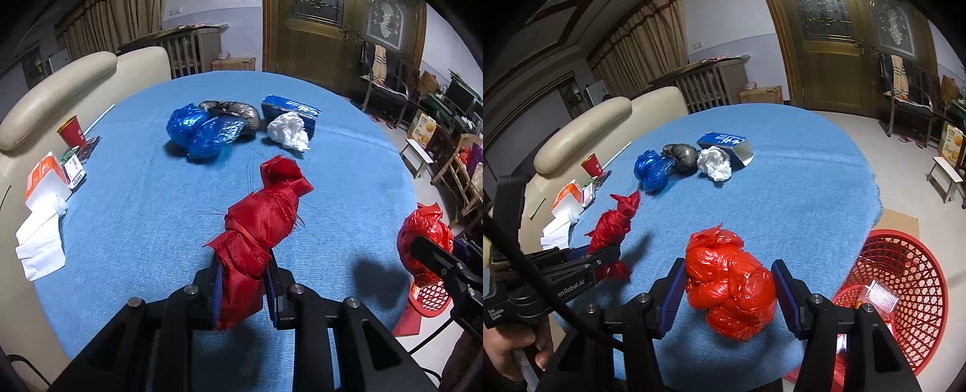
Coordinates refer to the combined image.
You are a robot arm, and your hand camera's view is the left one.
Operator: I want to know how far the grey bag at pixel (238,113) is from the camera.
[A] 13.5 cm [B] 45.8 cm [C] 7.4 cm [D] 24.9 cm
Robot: D
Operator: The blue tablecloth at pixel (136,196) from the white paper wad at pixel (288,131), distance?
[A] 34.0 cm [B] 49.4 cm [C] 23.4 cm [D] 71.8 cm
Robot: C
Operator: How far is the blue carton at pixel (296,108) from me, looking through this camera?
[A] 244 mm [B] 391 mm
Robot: A
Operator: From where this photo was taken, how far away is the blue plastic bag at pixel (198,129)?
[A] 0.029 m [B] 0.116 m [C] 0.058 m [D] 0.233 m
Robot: D
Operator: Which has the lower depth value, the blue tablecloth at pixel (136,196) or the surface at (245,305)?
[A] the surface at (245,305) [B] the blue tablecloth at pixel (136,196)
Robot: A
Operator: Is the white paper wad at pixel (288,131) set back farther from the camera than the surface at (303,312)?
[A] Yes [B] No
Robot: A
